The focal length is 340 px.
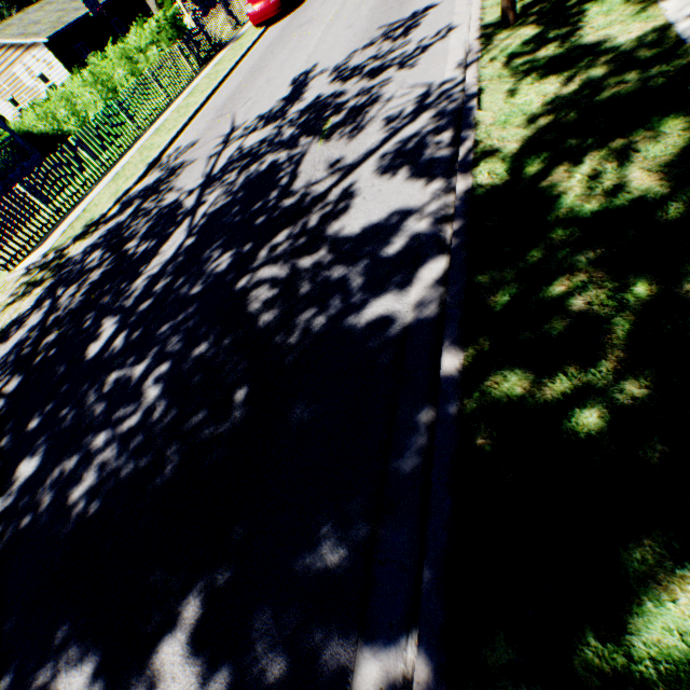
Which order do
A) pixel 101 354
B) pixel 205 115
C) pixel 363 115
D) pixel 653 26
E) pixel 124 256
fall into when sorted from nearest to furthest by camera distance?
pixel 653 26 < pixel 101 354 < pixel 363 115 < pixel 124 256 < pixel 205 115

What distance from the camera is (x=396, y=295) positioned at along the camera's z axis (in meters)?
3.30

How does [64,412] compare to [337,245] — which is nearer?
[337,245]

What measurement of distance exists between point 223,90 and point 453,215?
490 inches

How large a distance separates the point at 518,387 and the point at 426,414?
645 millimetres

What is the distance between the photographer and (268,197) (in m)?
5.63

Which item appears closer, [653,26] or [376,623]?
[376,623]

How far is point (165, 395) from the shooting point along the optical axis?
391cm

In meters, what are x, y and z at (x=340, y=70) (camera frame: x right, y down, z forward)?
(-0.11, -6.15, 7.74)

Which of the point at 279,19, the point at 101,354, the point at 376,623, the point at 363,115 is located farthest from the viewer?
the point at 279,19

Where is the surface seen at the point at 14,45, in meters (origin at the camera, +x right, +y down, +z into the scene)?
(-23.83, -21.57, 24.88)

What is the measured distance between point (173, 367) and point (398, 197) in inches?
134

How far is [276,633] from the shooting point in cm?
215

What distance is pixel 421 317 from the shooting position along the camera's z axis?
9.96ft

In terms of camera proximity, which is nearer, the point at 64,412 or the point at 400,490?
the point at 400,490

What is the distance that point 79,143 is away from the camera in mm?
11555

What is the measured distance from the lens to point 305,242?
446cm

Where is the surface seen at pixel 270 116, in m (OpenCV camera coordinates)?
(-1.73, -5.28, 7.99)

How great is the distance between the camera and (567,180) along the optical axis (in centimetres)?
304

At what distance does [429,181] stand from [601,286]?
2.41 metres

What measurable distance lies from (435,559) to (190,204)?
7.41 m

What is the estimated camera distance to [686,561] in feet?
5.04

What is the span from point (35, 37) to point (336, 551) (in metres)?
37.8
